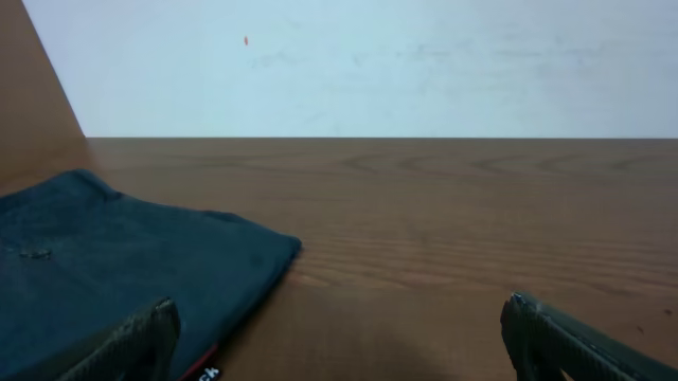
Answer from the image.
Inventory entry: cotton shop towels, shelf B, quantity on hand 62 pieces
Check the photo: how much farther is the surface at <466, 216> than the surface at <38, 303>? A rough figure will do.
21cm
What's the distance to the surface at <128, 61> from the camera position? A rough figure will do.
58cm
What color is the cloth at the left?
Dark blue-teal
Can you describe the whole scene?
A brown wood-grain surface fills most of the view, with a plain pale area behind it. A dark bluish piece of fabric lies on the left. Two black gripper fingers show at the bottom edge, and a small bit of red and a black-and-white patterned piece can be seen near the left one.
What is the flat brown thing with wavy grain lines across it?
It is a wood-grain surface, probably a tabletop.
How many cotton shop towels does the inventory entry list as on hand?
The entry lists 62 pieces on hand.
